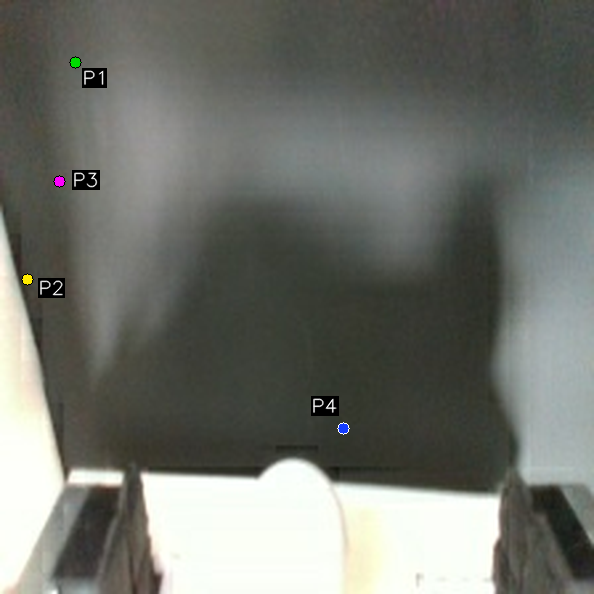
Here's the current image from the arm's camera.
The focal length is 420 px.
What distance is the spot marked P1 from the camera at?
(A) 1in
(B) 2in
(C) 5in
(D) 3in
(D) 3in
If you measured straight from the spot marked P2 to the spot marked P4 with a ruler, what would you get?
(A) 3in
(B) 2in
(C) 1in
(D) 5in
(A) 3in
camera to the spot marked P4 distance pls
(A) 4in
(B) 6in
(A) 4in
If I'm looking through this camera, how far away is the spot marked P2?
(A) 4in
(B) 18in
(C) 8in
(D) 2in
(A) 4in
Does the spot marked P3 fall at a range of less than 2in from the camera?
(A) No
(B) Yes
(A) No
